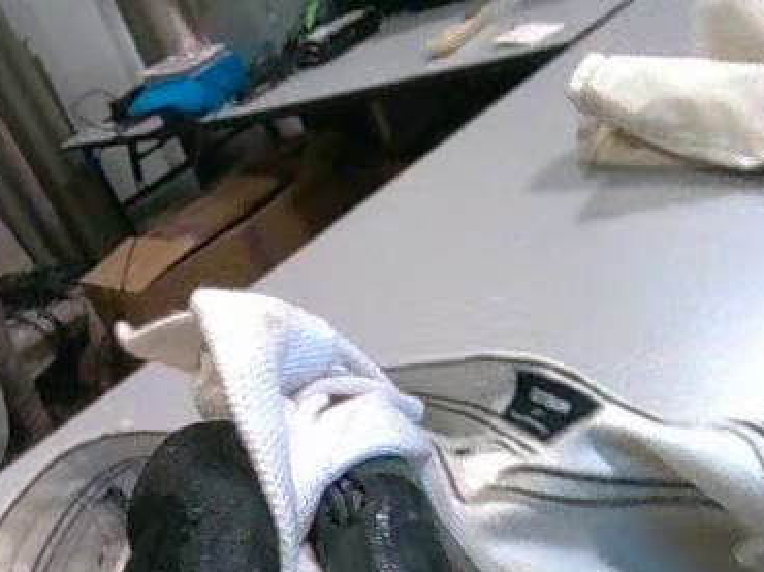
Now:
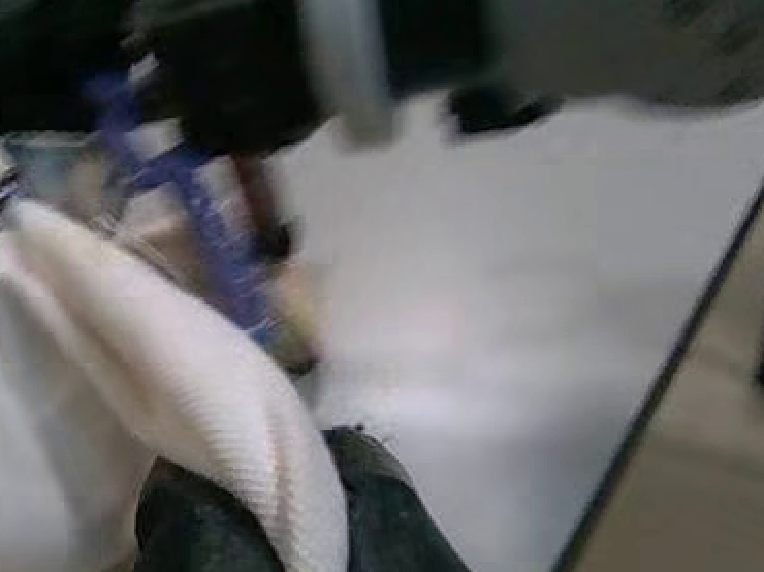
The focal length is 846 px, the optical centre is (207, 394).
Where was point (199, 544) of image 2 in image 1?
on the gripper
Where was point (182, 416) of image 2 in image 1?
moved
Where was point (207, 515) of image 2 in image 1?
on the gripper
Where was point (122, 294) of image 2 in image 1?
moved
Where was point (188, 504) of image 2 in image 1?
on the gripper
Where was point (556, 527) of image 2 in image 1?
out of view
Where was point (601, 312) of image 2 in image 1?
out of view
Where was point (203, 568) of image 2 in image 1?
on the gripper
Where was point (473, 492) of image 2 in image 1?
out of view
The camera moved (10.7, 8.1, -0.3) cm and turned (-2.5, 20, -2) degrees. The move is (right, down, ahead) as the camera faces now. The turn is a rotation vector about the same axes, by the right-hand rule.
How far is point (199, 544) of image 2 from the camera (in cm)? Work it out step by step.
In image 1: it moves with the camera, so can't triangulate
Depth by eye: about 6.5 cm
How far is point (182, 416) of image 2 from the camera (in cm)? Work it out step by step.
In image 1: it moved, so can't triangulate
Depth by eye: about 7.6 cm
